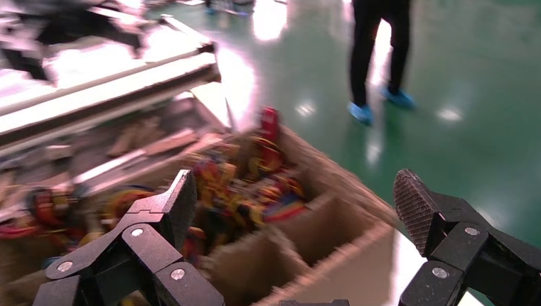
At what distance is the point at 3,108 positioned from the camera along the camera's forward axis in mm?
917

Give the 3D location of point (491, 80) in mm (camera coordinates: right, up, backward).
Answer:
(1610, 528, -2241)

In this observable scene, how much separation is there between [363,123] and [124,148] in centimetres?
143.2

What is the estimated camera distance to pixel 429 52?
2.729 metres

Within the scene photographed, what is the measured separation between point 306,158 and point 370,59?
1590mm

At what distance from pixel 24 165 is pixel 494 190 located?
88.15 inches

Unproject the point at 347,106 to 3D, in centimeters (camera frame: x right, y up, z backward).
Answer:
(55.0, 33.5, -223.0)

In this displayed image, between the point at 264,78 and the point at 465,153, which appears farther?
the point at 264,78

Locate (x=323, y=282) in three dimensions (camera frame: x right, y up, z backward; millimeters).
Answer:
(49, -121, -283)

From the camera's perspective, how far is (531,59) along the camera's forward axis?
7.918 feet

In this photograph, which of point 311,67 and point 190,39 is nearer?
point 190,39

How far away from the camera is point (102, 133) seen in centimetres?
161.5

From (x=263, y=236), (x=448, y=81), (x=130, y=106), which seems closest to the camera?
(x=263, y=236)

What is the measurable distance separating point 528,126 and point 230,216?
2.130m

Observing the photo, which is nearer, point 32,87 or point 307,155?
point 307,155

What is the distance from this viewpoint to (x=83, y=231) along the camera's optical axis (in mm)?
391

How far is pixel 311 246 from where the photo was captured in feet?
1.250

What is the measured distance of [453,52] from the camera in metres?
2.664

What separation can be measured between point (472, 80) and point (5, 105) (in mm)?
2679

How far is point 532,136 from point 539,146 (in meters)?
0.089

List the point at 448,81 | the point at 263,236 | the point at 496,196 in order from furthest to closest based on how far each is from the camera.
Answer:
the point at 448,81
the point at 496,196
the point at 263,236

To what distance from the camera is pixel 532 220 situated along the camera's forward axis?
1.329m

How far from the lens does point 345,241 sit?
38.6 centimetres
